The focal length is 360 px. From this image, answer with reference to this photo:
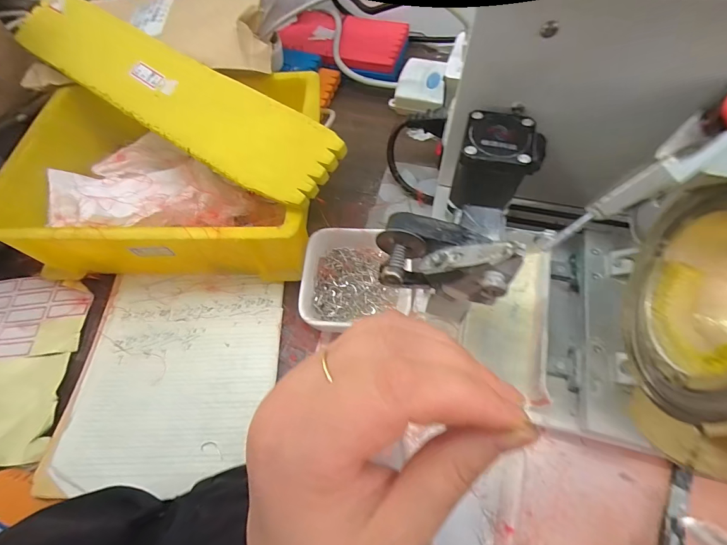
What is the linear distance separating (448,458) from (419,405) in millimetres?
30

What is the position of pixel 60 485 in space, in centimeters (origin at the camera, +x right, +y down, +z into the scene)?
(-19.6, 13.7, 23.4)

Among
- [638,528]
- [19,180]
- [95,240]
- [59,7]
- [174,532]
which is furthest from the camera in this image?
[59,7]

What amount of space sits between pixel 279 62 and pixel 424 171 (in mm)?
191

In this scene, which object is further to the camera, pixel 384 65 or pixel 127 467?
pixel 384 65

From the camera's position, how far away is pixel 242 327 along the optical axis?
0.288 m

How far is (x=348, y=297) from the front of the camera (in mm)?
285

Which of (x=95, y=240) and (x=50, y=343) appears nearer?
(x=95, y=240)

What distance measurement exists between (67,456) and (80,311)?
11.7 cm

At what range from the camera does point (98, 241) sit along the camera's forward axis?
10.00 inches

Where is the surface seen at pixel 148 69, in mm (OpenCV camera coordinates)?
(-173, -162, 281)

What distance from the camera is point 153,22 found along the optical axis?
1.114 feet

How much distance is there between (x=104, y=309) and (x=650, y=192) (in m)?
0.366

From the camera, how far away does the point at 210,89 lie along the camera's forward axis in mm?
272

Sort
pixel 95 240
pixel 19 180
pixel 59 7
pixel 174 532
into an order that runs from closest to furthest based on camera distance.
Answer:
pixel 174 532 < pixel 95 240 < pixel 19 180 < pixel 59 7

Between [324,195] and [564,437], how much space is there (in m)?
0.263

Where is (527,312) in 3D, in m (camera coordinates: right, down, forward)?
(0.115, 0.028, 0.260)

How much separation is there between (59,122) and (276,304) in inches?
10.34

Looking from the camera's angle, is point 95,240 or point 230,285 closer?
point 95,240

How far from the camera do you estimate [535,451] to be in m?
0.244

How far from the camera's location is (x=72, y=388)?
267 mm

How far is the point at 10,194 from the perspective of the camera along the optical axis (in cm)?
28.0

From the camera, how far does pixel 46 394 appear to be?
264 millimetres
